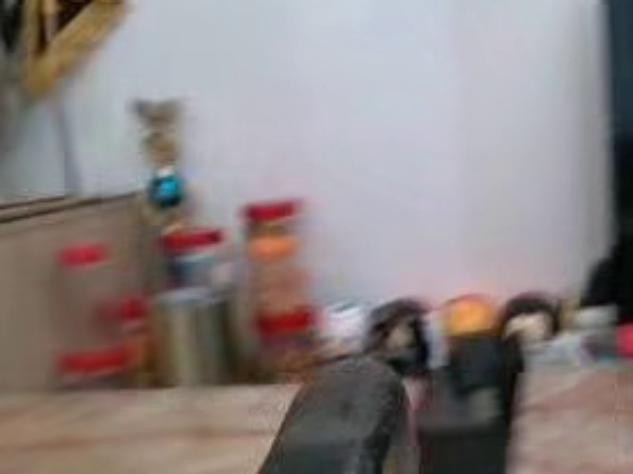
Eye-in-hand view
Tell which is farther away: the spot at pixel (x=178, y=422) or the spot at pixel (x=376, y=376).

The farther one is the spot at pixel (x=178, y=422).

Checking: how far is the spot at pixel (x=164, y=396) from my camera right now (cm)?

Roughly 95.2 centimetres from the viewpoint.

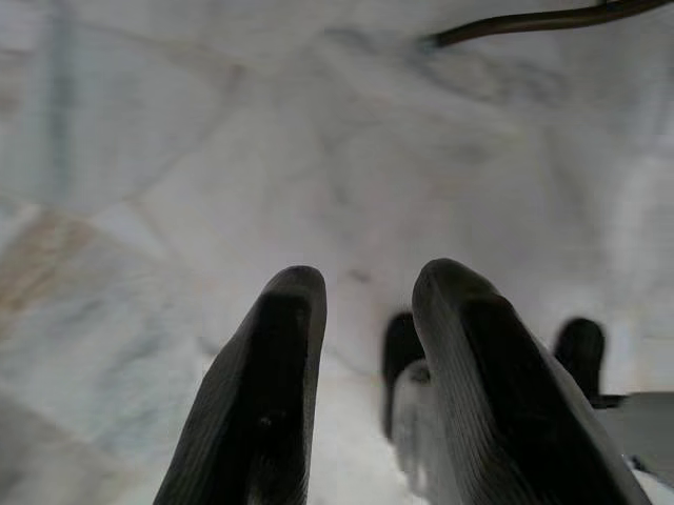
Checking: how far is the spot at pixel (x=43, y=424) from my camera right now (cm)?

Roughly 75.6 centimetres from the viewpoint.

